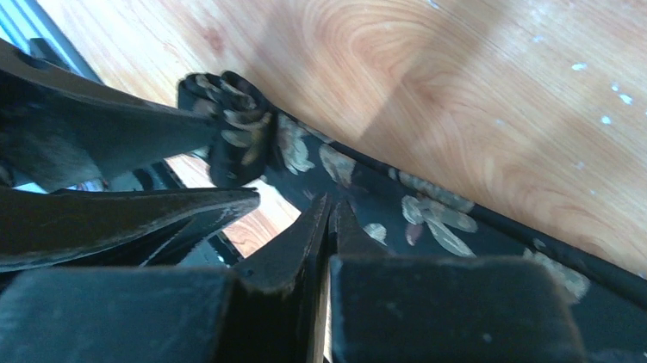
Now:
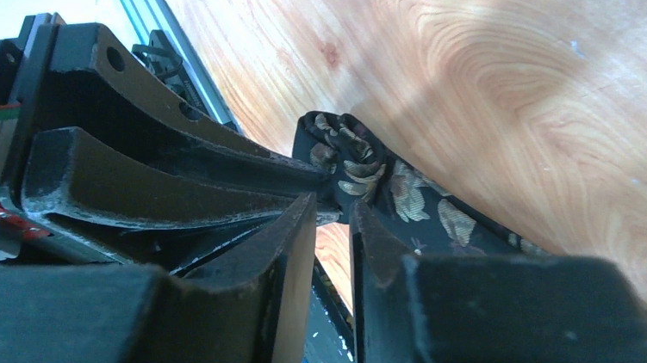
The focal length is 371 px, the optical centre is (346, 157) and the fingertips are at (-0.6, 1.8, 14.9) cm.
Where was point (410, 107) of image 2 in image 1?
[295, 81]
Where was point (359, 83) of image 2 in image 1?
[246, 65]
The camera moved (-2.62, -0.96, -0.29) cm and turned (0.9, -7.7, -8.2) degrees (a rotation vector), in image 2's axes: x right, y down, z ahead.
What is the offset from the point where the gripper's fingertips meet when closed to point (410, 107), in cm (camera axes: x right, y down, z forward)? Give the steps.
Match in image 1: (295, 81)
Lens distortion: small
With the camera's turn undone = (295, 81) rotated by (-0.9, 7.7, 8.2) degrees = (356, 85)
Disparity in x = 356 - 410 = -54 px
Pixels from centre = 356 - 346 = 10 px
Depth = (focal length * move right - pixels from centre * move ahead) / disparity = (371 * (-2.62) - 10 * (-0.29)) / (-54) = (-972.02 - (-2.9)) / (-54) = -969.12 / (-54) = 17.9 cm
Right of the camera = (x - centre x) * depth / focal length = (410 - 346) * 17.9 / 371 = 3.1 cm
Down from the camera = (y - centre y) * depth / focal length = (107 - 157) * 17.9 / 371 = -2.4 cm
Offset = (right, down, depth) - fingertips = (3.1, -2.4, 17.9) - (-0.6, 1.8, 14.9) = (3.7, -4.2, 3.0) cm
Between the fingers? no
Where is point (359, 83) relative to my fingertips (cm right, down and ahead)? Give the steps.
Match in image 1: (246, 65)
Lens distortion: small
With the camera's turn undone = (246, 65) rotated by (-0.9, 7.7, 8.2) degrees = (311, 64)
Disparity in x = 311 - 359 = -48 px
Pixels from centre = 311 - 346 = -35 px
Depth = (focal length * move right - pixels from centre * move ahead) / disparity = (371 * (-2.62) - (-35) * (-0.29)) / (-48) = (-972.02 - 10.15) / (-48) = -982.17 / (-48) = 20.5 cm
Right of the camera = (x - centre x) * depth / focal length = (359 - 346) * 20.5 / 371 = 0.7 cm
Down from the camera = (y - centre y) * depth / focal length = (83 - 157) * 20.5 / 371 = -4.1 cm
Offset = (right, down, depth) - fingertips = (0.7, -4.1, 20.5) - (-0.6, 1.8, 14.9) = (1.3, -5.9, 5.6) cm
Between the fingers? no
